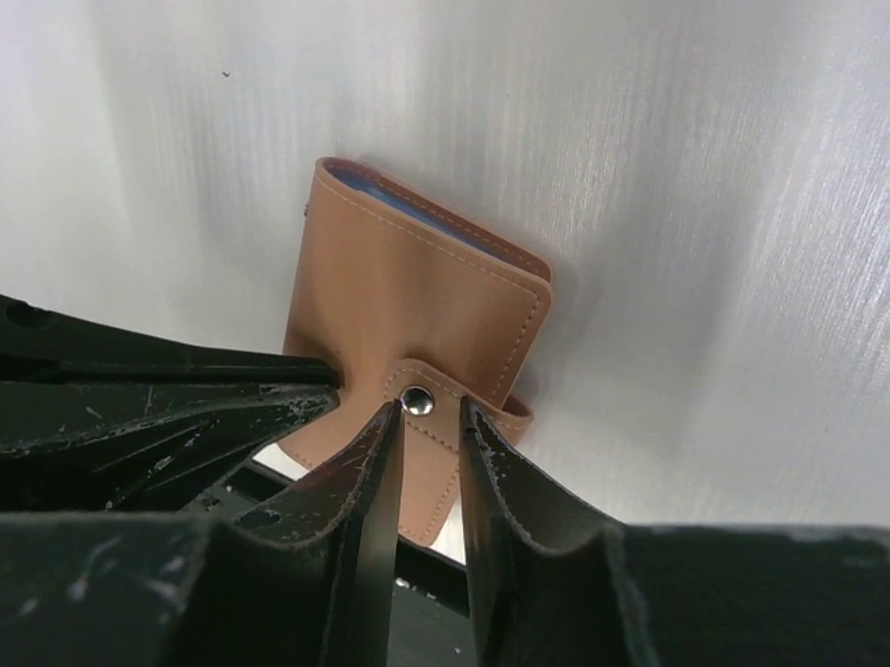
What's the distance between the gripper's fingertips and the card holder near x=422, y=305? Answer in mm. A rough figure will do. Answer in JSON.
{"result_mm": 29}

